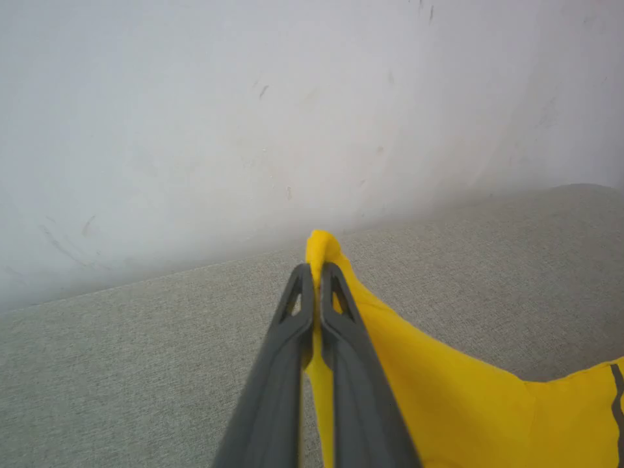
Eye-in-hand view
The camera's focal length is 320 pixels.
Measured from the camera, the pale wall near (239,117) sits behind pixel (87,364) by 93mm.
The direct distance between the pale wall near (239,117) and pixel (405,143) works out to 212mm.
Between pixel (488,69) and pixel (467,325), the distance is 306mm.
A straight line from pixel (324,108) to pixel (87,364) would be 308mm long.
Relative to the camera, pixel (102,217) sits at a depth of 362mm.
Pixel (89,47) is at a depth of 252mm.
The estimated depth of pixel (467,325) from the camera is 262mm.
